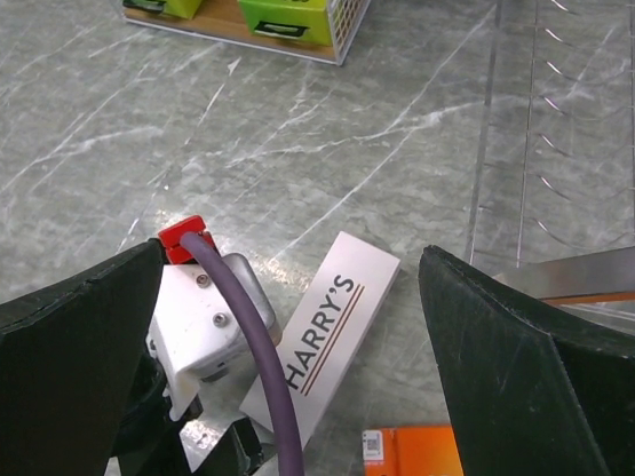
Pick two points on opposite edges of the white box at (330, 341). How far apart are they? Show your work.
Actual size ≈ 5.7 cm
Endpoints: (290, 320), (354, 354)
Size in the image = √((354 - 290)² + (354 - 320)²) = 72 px
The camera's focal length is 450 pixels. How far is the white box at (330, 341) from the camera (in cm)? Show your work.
Depth = focal length × actual size / size in the image = 450 × 5.7 / 72 = 35.6 cm
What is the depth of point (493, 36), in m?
0.475
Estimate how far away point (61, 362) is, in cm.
9.0
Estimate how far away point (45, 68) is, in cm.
57.1
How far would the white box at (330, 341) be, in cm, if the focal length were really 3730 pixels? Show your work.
Depth = focal length × actual size / size in the image = 3730 × 5.7 / 72 = 295.3 cm
